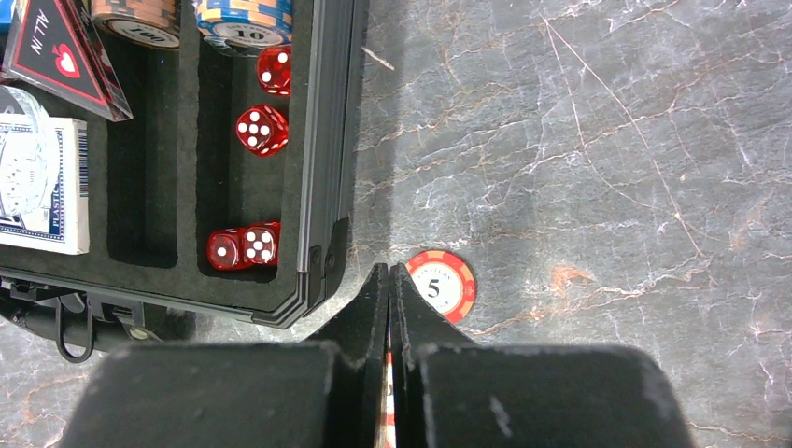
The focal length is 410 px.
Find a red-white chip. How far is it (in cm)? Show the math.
Location: (441, 273)
Endpoints: (418, 255), (471, 307)
Apparent size = √((471 − 418)² + (307 − 255)²) = 74 px
Physical size ≈ 3.7 cm
Depth = focal length × physical size ÷ apparent size = 410 × 3.7 ÷ 74 = 20.5 cm
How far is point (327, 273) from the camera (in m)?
0.19
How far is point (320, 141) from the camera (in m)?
0.17
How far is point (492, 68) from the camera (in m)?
0.19
